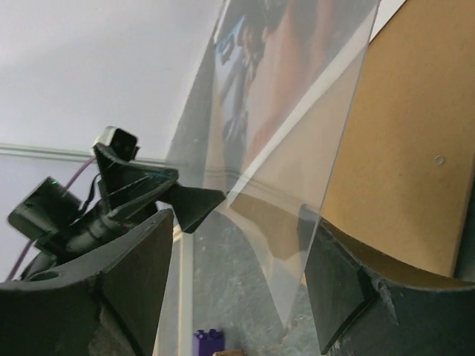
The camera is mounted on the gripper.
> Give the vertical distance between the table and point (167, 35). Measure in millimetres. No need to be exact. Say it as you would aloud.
sixty-eight millimetres
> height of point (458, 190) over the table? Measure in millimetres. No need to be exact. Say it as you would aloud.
zero millimetres
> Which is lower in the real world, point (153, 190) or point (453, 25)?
point (453, 25)
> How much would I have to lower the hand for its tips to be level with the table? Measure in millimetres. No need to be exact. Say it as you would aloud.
seventy-nine millimetres
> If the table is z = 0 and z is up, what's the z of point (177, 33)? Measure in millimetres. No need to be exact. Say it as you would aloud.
fifty-one millimetres
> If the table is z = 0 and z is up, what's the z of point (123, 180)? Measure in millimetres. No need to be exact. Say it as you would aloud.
one hundred twenty-seven millimetres
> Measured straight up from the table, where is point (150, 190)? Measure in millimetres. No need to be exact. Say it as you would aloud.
one hundred millimetres
